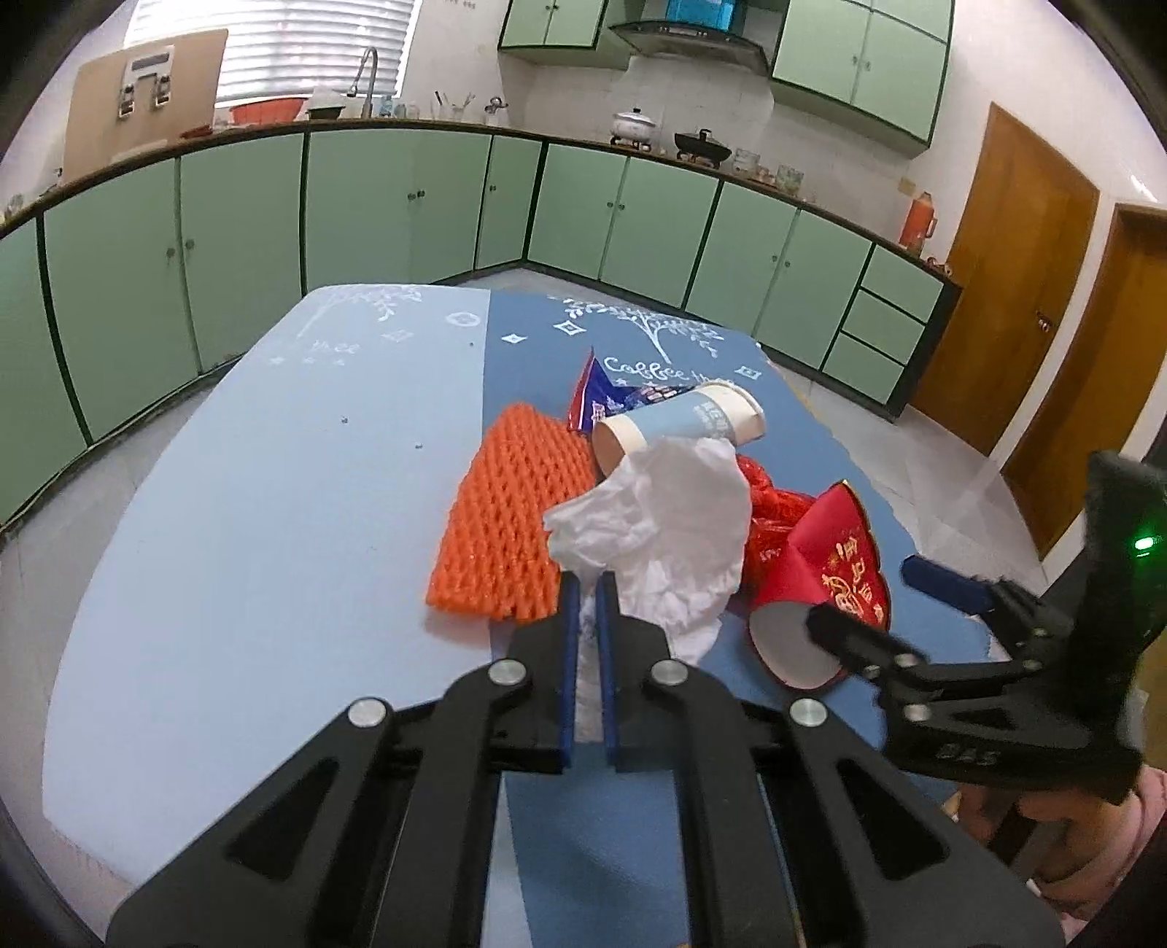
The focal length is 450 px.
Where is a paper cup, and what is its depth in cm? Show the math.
Position in the image: (719, 409)
Edges: (592, 443), (760, 405)
Apparent size = √((760 − 592)² + (443 − 405)²) = 172 px
Real size ≈ 8.9 cm
Depth = focal length × real size / apparent size = 450 × 8.9 / 172 = 23.3 cm
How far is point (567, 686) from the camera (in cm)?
7.7
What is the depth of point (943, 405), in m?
2.05
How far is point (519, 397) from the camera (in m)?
0.31
